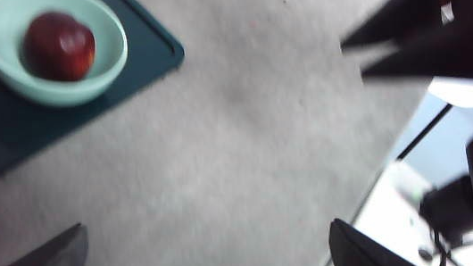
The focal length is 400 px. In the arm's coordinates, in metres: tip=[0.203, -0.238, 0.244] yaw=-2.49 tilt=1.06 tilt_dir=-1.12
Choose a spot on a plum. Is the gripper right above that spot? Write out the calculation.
Plum: at (60, 45)
Spot straight below the gripper: below the picture
Gap right in the picture ≈ -0.086 m
Gap up in the picture ≈ 0.227 m
Picture right, in the arm's axes = (cos(yaw), sin(yaw)) = (cos(-2.49), sin(-2.49)) = (-0.795, -0.606)
Picture up, in the arm's axes = (-sin(yaw), cos(yaw)) = (0.606, -0.795)
Move = gap right * picture right + gap up * picture up = -0.086 * (-0.795, -0.606) + 0.227 * (0.606, -0.795) = (0.206, -0.128) m
Target = tip + move = (0.203, -0.238) + (0.206, -0.128) = (0.409, -0.366) m
Length of the move = sqrt(0.206^2 + (-0.128)^2) = 0.243 m
Lined up (within 0.02 m)? 0.243 >= 0.02, so no
